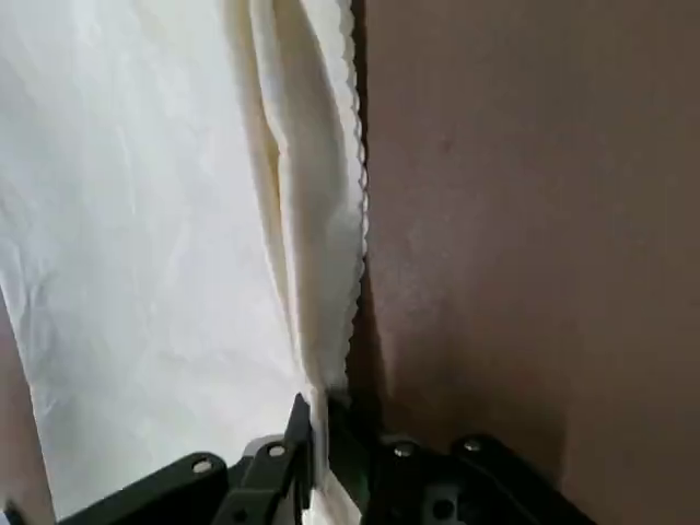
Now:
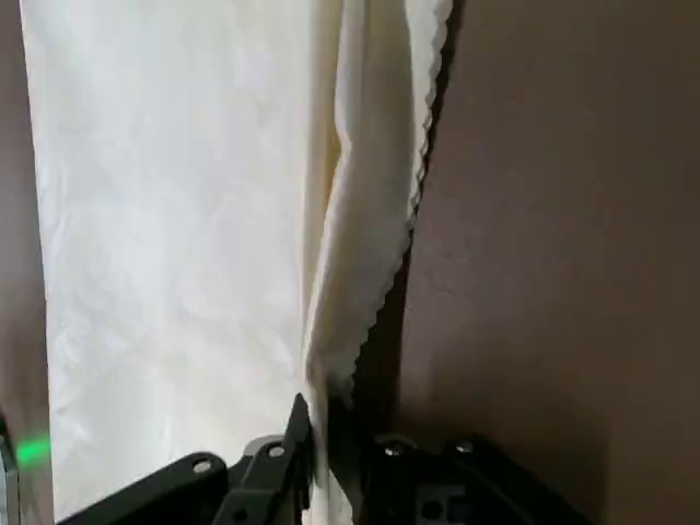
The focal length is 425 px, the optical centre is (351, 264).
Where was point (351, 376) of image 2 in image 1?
moved
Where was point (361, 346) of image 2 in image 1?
moved
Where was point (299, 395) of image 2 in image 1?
moved
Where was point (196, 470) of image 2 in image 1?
on the gripper
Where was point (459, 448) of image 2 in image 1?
on the gripper
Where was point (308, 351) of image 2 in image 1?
moved
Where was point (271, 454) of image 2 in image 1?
on the gripper
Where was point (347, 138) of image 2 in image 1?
moved
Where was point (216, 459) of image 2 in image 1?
on the gripper
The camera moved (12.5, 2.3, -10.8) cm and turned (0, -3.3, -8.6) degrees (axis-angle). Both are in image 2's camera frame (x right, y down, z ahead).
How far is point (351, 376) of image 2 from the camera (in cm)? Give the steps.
Match in image 1: it moved, so can't triangulate
Estimated depth ≈ 13.6 cm
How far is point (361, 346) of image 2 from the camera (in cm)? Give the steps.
Match in image 1: it moved, so can't triangulate
Estimated depth ≈ 13.3 cm
